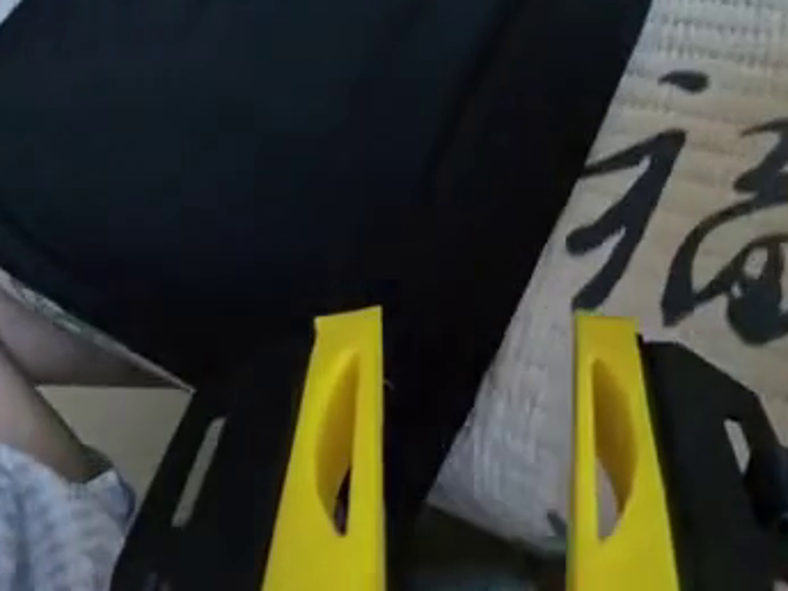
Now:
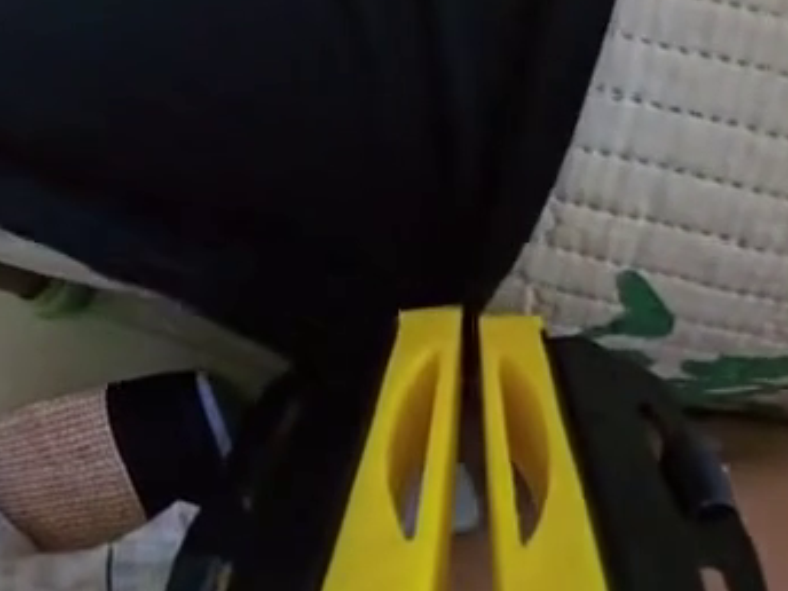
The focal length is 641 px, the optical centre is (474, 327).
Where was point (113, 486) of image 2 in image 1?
hidden
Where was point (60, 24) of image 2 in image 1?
[233, 296]
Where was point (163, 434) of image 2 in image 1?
hidden
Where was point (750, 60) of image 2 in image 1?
hidden
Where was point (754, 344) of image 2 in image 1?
hidden
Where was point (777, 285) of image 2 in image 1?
hidden
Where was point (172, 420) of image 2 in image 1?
hidden
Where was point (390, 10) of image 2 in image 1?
[416, 331]
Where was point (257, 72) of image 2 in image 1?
hidden
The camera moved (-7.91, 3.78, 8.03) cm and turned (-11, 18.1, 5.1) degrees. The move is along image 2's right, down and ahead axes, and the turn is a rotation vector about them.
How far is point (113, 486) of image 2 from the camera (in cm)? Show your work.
In image 1: hidden, so can't triangulate
Depth ≈ 32.7 cm
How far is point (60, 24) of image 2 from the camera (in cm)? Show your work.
In image 1: (233, 296)
Lens distortion: too large to triangulate
Depth ≈ 15.5 cm
